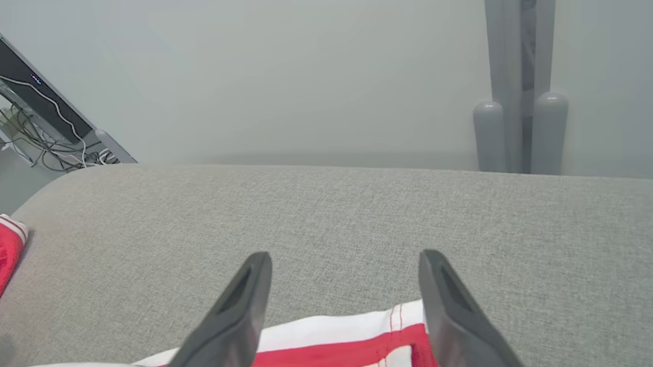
| the striped hem seen at (341, 356) camera range | 0.195 meters |
| the surface at (228, 87) camera depth | 0.681 meters |
| post visible | Y |
| distance from the surface at (399, 77) to the surface at (605, 166) | 0.313 meters |
